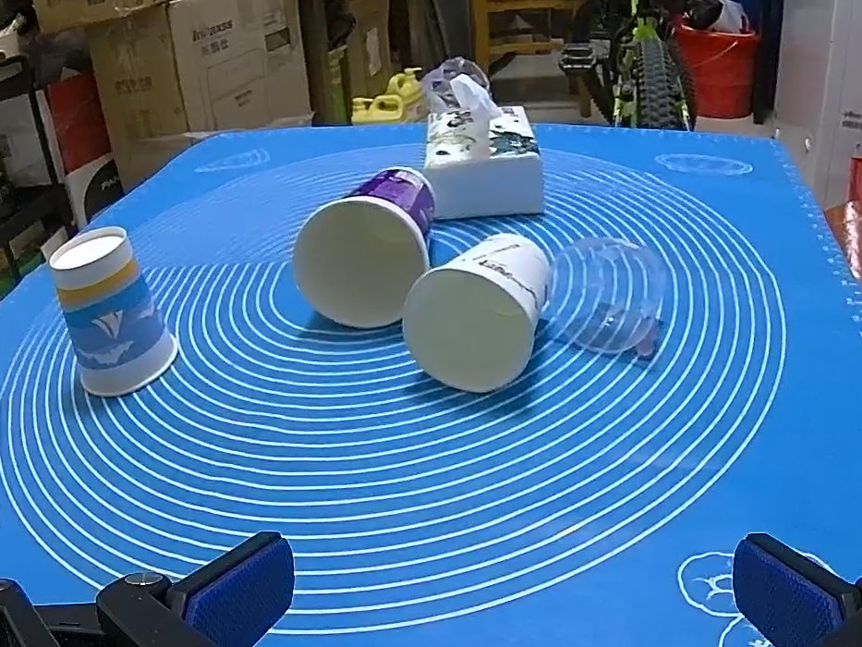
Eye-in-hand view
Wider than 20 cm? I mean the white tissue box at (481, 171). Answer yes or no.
No

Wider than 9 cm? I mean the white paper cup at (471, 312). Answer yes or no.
No

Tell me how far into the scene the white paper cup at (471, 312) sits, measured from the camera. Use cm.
About 33.6 cm.

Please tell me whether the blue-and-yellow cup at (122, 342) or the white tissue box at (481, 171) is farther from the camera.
The white tissue box is the more distant one.

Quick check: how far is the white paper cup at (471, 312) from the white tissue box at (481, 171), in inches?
roughly 8.1 in

